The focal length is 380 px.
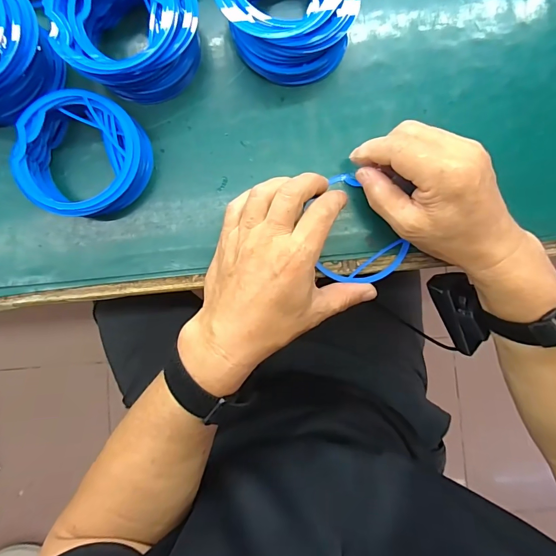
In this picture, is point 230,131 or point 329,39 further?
point 230,131

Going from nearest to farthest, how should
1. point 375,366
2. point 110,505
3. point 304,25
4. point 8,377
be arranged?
point 304,25
point 110,505
point 375,366
point 8,377

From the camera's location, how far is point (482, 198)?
0.827ft

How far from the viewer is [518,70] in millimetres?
314

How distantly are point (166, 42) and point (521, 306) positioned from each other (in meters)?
0.33

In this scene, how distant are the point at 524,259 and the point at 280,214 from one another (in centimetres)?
17.7

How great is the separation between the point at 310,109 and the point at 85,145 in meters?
0.20

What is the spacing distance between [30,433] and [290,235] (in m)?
1.19

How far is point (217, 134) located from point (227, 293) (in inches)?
5.49

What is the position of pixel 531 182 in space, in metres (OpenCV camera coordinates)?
(0.225, -0.089, 0.333)

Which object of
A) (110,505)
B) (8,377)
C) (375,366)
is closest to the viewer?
(110,505)

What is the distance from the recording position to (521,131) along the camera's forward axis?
325 millimetres

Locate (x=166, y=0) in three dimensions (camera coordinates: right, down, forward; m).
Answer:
(-0.085, -0.211, 0.252)

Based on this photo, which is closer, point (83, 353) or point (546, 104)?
point (546, 104)

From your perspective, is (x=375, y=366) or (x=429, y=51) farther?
(x=375, y=366)

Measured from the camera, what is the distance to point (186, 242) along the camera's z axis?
0.32 m

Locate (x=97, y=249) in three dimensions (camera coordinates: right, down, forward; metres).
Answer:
(-0.155, -0.028, 0.315)

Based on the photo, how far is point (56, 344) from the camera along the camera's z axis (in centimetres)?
109.4

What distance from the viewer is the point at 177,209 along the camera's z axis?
316 mm

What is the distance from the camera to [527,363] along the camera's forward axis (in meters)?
0.31

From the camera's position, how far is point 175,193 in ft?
1.03

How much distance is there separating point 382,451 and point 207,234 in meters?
0.23

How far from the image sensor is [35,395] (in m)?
1.10
